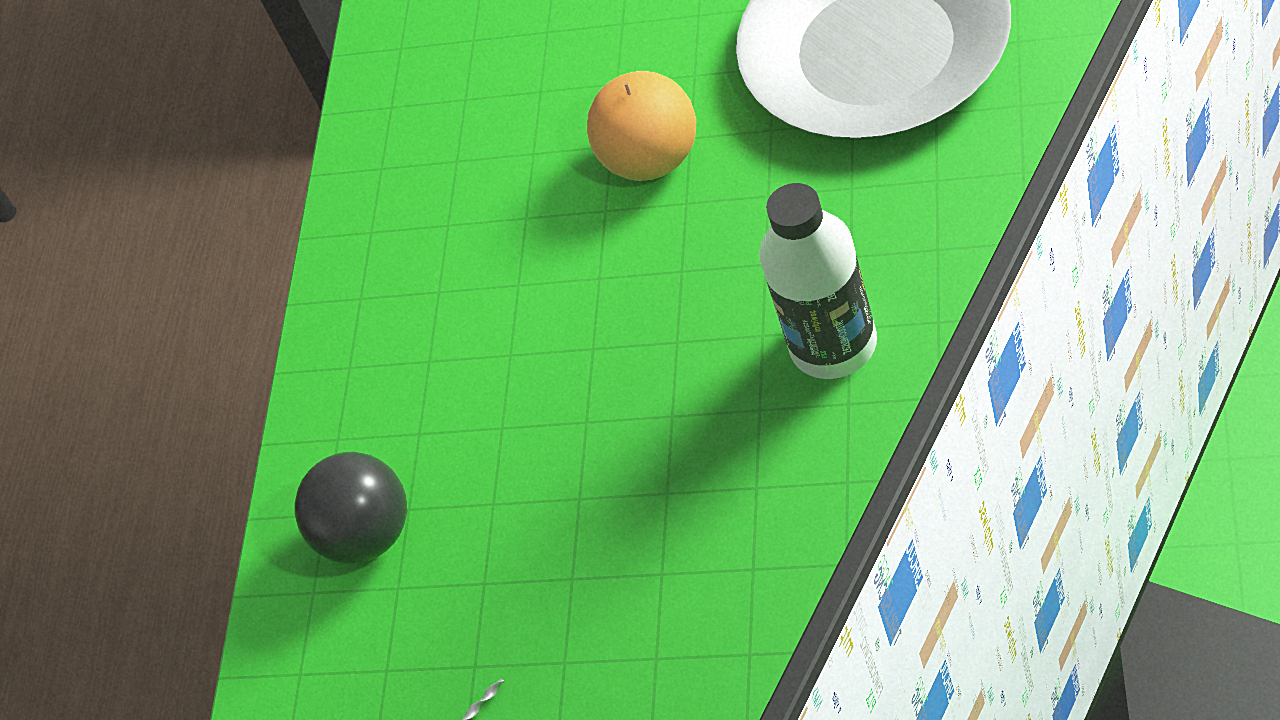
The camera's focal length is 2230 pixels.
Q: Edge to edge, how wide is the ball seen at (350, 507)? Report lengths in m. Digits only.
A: 0.07
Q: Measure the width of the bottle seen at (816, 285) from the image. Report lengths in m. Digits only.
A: 0.05
